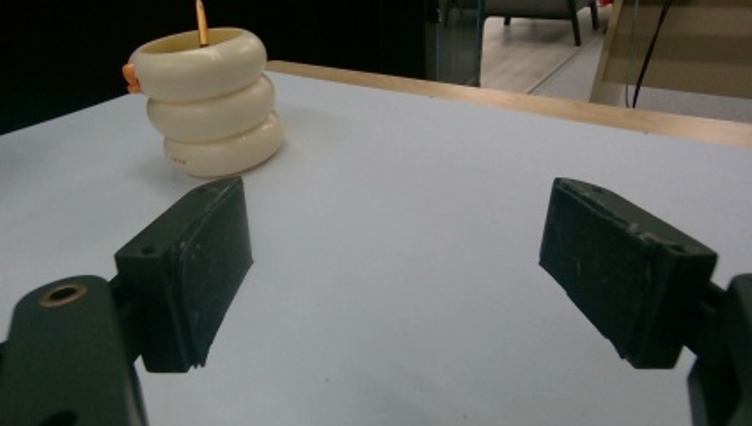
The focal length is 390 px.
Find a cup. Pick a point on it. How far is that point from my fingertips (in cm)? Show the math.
Where the fingertips would meet: pixel (405, 235), depth ≈ 11.2 cm
Cup: pixel (208, 87), depth ≈ 27.5 cm
Forward = object depth − fingertip depth = 27.5 − 11.2 = 16.3 cm
Right of the fingertips ≈ -12.8 cm
Down from the fingertips ≈ -9.6 cm
Distance = √(forward² + right² + down²) = √(16.3² + (-12.8)² + (-9.6)²) = 22.8 cm
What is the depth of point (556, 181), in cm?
10.0
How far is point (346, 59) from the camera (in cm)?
150.7
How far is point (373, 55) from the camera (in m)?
1.452
